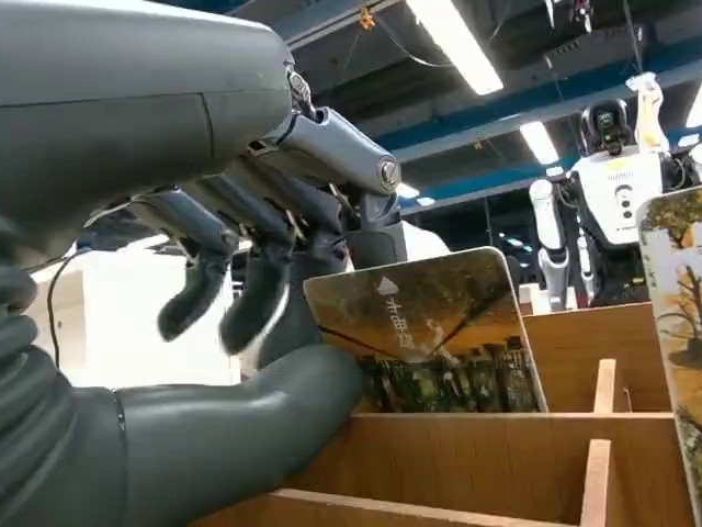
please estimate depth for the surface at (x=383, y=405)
104 mm
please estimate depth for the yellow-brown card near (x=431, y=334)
89 mm
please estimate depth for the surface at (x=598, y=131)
1594 mm
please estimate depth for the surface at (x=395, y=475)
98 mm
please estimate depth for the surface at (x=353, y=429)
103 mm
